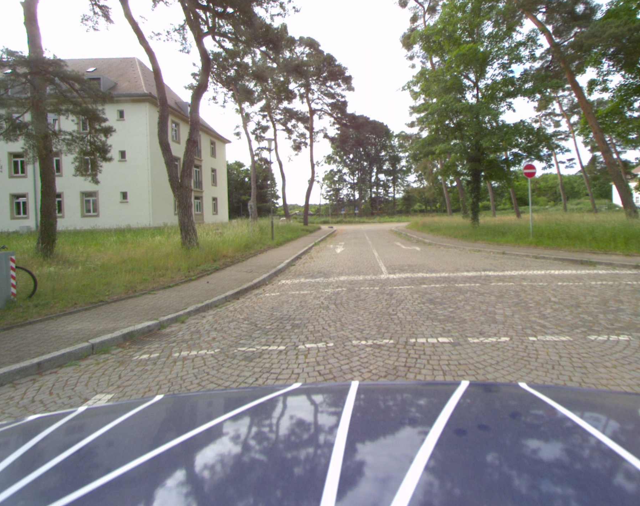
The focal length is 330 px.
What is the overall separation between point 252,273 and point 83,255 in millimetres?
9787

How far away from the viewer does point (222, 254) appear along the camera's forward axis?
1187 centimetres

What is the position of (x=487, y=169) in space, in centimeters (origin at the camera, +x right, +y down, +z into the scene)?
(932, -457, 1672)

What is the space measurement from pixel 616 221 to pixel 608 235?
1047 millimetres

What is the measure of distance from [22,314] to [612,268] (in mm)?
13285

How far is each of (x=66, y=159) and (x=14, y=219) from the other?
29.3m

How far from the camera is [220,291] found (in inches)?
312

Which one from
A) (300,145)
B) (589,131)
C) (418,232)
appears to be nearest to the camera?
(589,131)

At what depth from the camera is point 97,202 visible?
29.5 meters

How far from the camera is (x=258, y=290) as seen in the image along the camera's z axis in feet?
27.1

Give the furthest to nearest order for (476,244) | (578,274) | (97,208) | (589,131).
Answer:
(97,208), (589,131), (476,244), (578,274)

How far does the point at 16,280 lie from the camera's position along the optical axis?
6441 millimetres

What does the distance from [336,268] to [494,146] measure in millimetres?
11669

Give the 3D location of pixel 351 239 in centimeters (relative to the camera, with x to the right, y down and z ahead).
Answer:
(226, -96, 2200)

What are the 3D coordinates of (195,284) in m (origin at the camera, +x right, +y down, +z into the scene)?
(-3.06, 0.74, 8.73)

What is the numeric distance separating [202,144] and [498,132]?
107ft

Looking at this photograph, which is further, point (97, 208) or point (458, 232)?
point (97, 208)

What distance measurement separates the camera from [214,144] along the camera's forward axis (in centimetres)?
4105

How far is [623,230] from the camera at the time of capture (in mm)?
10121

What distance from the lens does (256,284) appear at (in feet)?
28.3

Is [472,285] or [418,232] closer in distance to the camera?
[472,285]

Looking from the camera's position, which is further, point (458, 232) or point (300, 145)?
point (300, 145)

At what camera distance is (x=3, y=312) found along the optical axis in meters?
6.01
